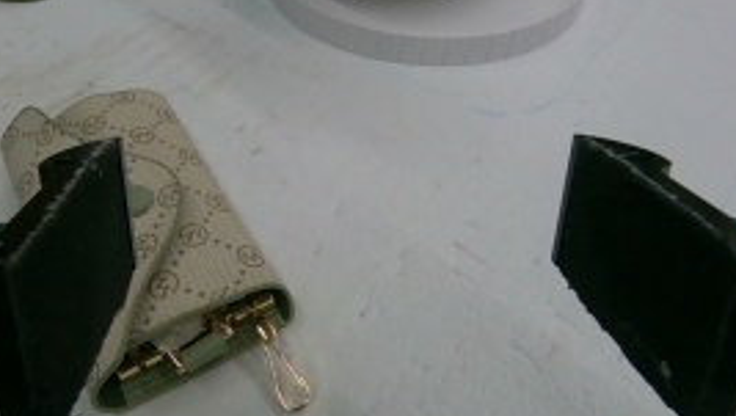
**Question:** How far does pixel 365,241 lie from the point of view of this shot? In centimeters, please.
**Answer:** 20.7 centimeters

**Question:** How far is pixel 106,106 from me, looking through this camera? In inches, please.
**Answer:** 7.9 inches

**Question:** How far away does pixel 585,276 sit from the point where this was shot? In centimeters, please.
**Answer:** 10.7 centimeters

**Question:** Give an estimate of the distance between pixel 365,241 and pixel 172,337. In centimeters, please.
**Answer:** 7.5 centimeters

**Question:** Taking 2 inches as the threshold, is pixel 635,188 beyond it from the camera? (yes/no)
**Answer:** yes

